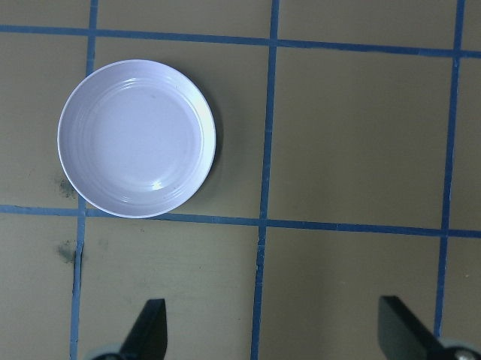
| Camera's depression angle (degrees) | 89° |
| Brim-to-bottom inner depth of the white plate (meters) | 0.022m |
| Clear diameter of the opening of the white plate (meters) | 0.188m |
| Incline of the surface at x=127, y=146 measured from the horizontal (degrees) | 1° |
